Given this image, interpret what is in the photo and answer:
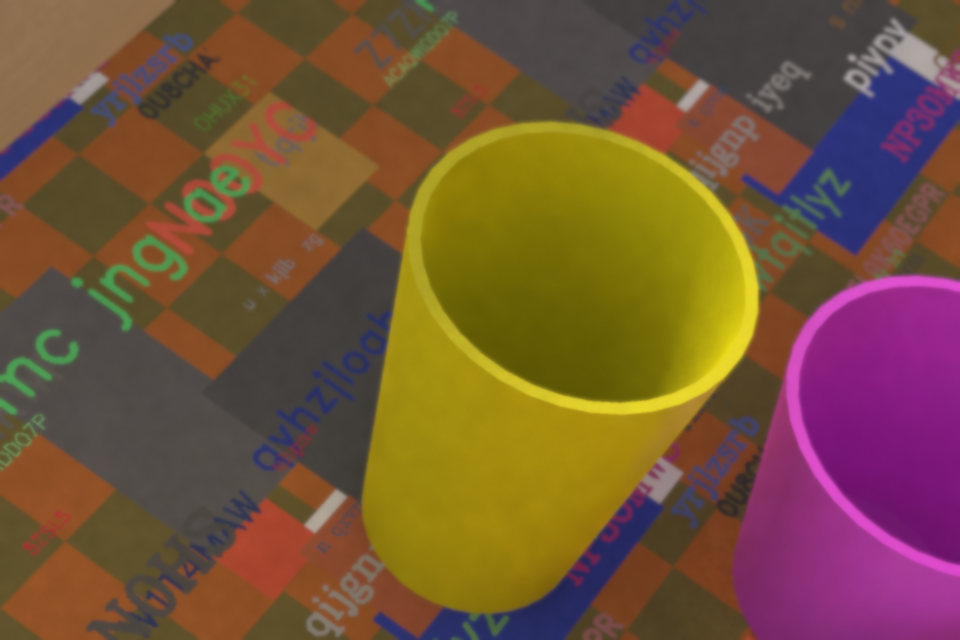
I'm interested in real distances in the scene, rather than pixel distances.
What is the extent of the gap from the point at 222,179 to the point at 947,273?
0.212m

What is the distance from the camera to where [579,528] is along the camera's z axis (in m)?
0.605

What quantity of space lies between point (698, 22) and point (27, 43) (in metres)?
0.201

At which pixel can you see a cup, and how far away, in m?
(563, 312), 0.635 m

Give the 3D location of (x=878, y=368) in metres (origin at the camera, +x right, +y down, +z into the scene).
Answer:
(0.101, 0.012, 0.651)

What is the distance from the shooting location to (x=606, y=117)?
75.0cm

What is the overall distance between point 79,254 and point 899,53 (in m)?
0.271

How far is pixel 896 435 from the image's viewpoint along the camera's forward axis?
66.8 centimetres

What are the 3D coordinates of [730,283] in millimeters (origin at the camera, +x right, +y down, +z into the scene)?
(57, -8, 587)

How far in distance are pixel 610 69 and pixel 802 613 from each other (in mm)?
201

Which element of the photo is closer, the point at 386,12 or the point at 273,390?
the point at 273,390

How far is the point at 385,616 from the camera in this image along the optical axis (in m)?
0.633

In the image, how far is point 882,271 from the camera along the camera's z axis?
740mm

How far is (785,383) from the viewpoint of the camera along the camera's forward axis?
1.989 ft

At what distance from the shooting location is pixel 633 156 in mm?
597

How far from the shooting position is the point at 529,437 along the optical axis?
561 mm

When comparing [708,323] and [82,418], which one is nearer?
[708,323]

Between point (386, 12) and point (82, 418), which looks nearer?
point (82, 418)
